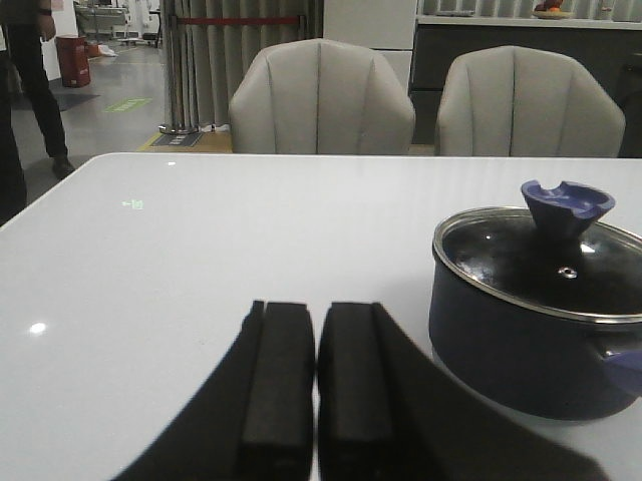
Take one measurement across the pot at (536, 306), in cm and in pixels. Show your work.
Actual span ≈ 16.4 cm
Edge pixels: (535, 180), (535, 414)
Span in the image = 414 - 180 = 234 px
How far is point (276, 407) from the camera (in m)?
0.08
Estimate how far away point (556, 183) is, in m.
0.78
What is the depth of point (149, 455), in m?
0.06
